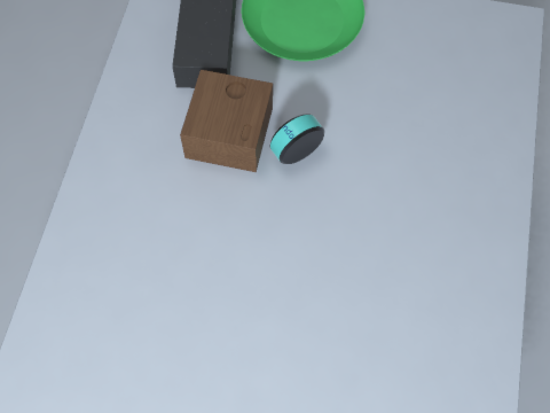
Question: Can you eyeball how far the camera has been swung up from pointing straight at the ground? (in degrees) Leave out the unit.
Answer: 25

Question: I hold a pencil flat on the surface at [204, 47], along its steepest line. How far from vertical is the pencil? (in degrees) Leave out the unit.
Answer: 90

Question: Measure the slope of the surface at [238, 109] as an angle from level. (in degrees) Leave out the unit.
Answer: 0

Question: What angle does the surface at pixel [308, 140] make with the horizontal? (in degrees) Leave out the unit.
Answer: 90

